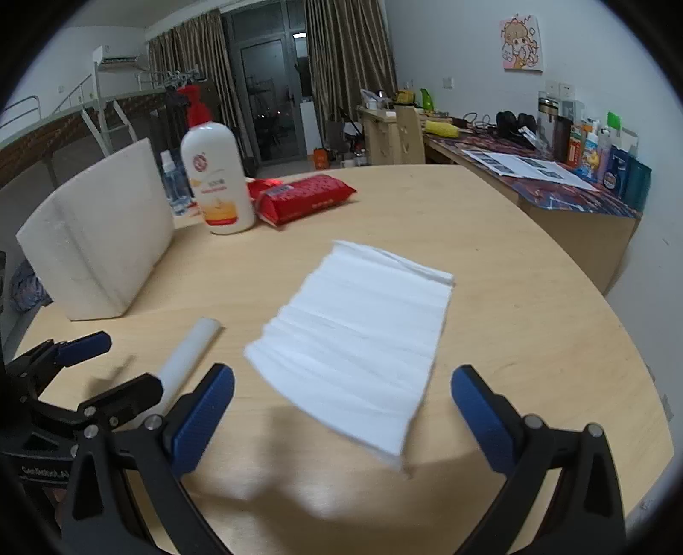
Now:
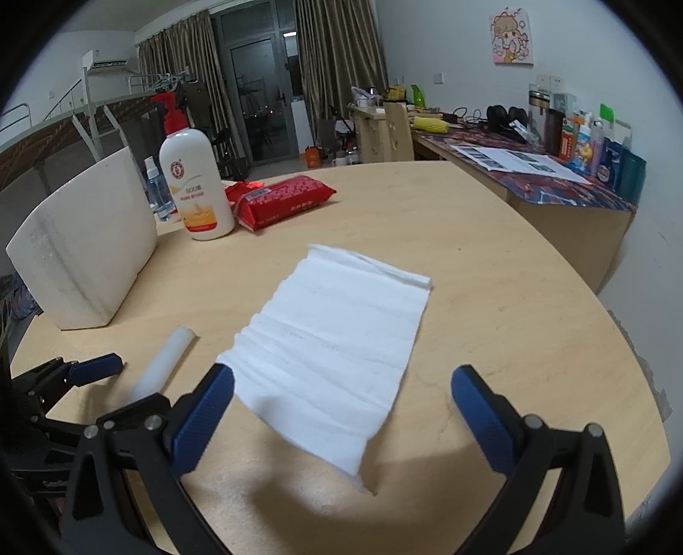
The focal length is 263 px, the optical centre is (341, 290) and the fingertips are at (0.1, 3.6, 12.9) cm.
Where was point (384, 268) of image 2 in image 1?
[409, 264]
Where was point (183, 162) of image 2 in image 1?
[206, 155]
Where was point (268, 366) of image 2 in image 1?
[299, 355]
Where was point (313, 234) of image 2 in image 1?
[335, 231]
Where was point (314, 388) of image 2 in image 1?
[348, 376]
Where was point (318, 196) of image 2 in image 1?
[339, 195]
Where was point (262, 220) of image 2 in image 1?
[284, 216]
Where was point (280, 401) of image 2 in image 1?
[315, 389]
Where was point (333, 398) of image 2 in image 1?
[368, 385]
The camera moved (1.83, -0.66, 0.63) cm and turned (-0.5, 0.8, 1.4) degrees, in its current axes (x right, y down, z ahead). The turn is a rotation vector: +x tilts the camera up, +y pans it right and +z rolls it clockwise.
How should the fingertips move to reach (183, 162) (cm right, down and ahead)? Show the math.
Same point in image 1: (206, 155)
Lens distortion: too large to triangulate
Depth: about 22.5 cm
Right of the camera: about -17.5 cm
Down from the camera: about -14.2 cm
Offset = (right, down, depth) - fingertips = (-17.5, -14.2, 22.5) - (0.1, 3.6, 12.9) = (-17.6, -17.8, 9.6) cm
Between the fingers? no
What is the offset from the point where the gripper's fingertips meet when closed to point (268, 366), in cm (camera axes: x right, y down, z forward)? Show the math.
Same point in image 1: (299, 355)
Lens distortion: too large to triangulate
Depth: about 15.5 cm
Right of the camera: about -4.6 cm
Down from the camera: about 4.7 cm
Offset = (right, down, depth) - fingertips = (-4.6, 4.7, 15.5) - (0.1, 3.6, 12.9) = (-4.7, 1.1, 2.6) cm
Between the fingers? no
